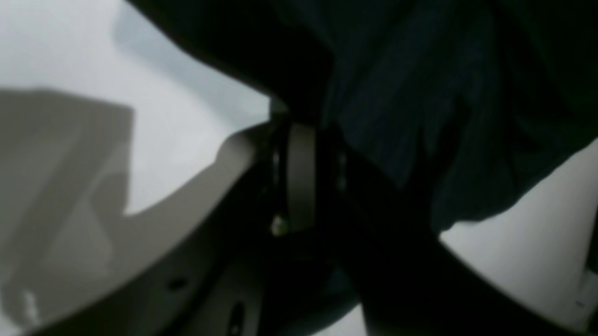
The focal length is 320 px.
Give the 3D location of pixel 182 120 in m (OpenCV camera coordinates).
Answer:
(-0.041, -0.017, 0.115)

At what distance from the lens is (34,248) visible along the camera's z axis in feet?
0.35

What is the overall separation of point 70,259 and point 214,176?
56 millimetres

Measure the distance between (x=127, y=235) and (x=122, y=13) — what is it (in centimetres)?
7.5

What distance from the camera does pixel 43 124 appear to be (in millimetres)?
98

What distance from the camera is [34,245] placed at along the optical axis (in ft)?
0.35

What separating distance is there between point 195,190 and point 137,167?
0.85 inches

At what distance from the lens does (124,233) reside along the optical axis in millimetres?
119

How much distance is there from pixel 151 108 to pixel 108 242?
0.167 ft

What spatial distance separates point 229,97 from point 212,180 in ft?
0.11

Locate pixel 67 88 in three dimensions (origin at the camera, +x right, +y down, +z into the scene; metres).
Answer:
(-0.069, -0.024, 0.098)

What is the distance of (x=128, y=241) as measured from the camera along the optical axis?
0.397 ft

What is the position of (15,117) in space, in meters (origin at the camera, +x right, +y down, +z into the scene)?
(-0.081, -0.015, 0.094)

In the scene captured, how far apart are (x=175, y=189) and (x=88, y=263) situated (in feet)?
0.13

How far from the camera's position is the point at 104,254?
11.8cm

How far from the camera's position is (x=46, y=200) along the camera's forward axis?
0.343ft

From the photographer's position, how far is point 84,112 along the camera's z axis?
0.336 feet

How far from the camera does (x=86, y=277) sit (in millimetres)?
117
